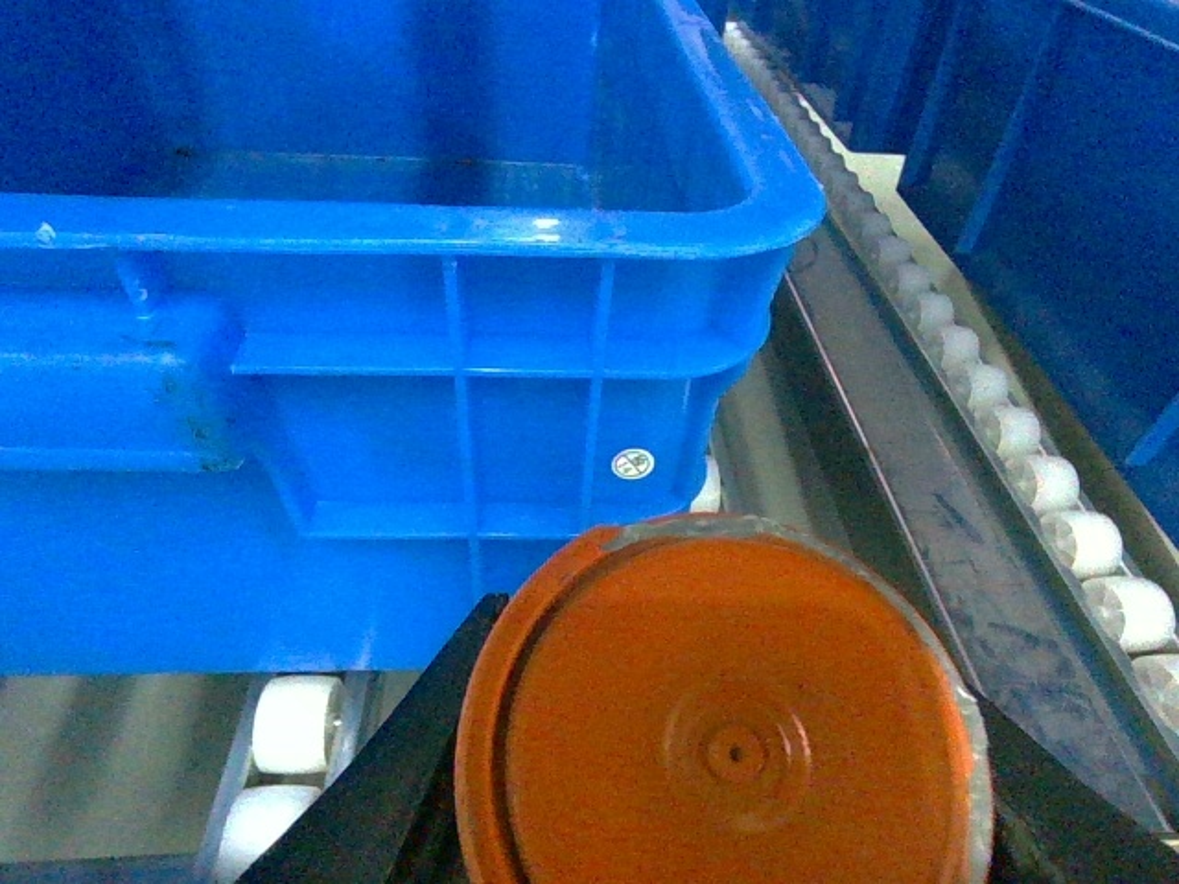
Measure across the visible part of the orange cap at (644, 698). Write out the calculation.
Actual size ≈ 4.5 cm
Opposite edges: (465, 698), (973, 698)
Apparent size = 973 − 465 = 508 px
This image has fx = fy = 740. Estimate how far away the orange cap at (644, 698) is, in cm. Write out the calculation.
Depth = focal length × actual size / apparent size = 740 × 4.5 / 508 = 6.6 cm
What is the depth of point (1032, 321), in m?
0.42
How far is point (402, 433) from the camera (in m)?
0.15
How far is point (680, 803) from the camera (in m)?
0.06
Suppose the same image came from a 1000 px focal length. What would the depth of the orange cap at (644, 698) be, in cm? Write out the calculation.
Depth = focal length × actual size / apparent size = 1000 × 4.5 / 508 = 8.9 cm
